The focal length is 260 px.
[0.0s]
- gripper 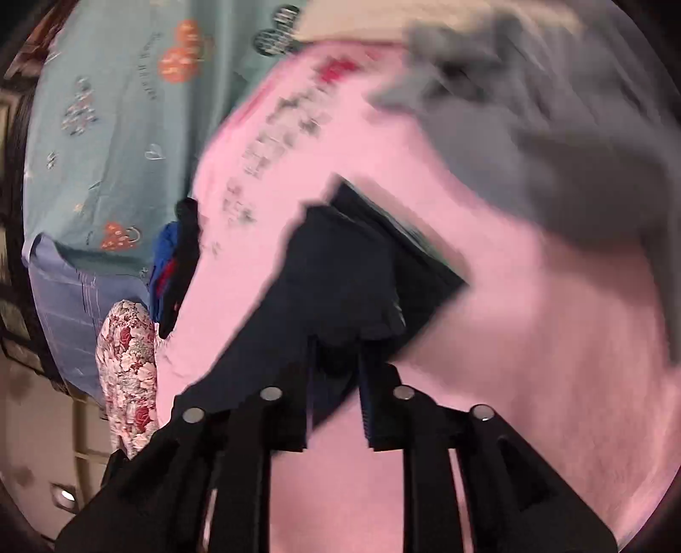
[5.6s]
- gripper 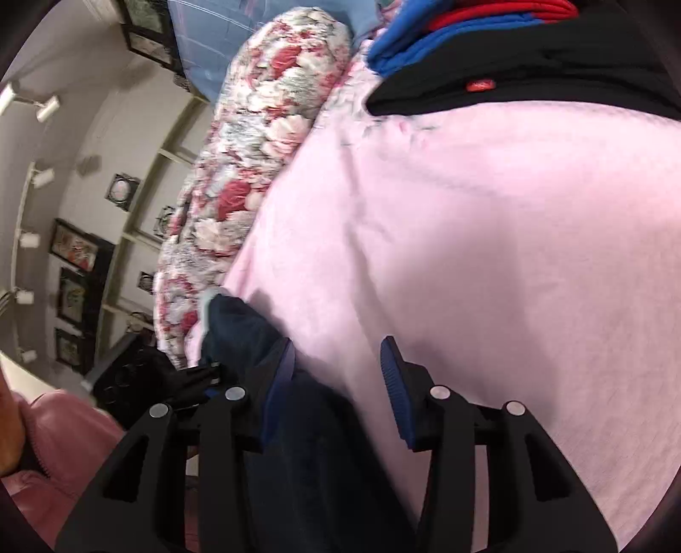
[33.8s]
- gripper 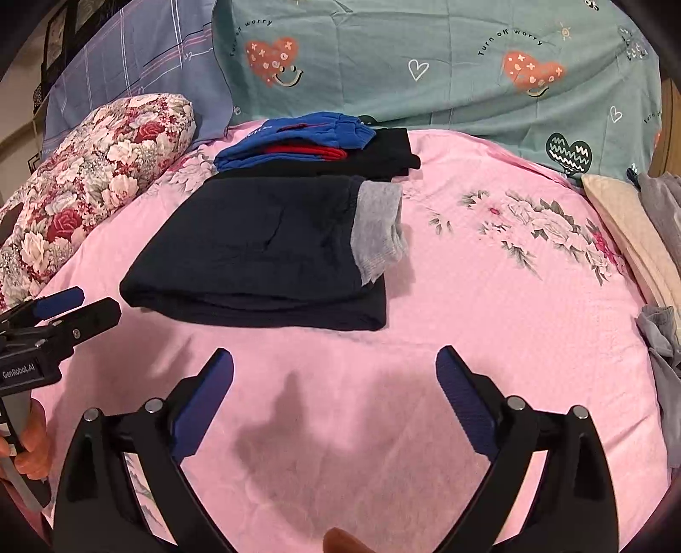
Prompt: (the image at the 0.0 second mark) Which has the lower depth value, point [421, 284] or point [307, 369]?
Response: point [307, 369]

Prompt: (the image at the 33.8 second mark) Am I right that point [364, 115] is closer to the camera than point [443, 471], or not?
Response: no

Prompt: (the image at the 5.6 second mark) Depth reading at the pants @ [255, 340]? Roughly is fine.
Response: 23 centimeters

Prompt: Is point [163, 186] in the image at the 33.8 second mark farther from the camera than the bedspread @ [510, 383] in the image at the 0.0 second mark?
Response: yes

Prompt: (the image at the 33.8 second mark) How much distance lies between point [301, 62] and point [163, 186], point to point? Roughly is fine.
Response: 40 centimeters

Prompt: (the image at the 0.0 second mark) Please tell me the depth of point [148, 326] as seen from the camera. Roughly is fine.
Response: 73 centimeters

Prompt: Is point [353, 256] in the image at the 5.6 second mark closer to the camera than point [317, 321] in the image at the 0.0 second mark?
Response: no

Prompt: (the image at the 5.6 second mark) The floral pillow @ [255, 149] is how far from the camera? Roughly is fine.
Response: 39 centimeters

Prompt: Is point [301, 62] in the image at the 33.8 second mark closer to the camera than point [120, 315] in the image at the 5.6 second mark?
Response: yes

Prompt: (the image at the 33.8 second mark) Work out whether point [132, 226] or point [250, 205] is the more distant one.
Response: point [132, 226]

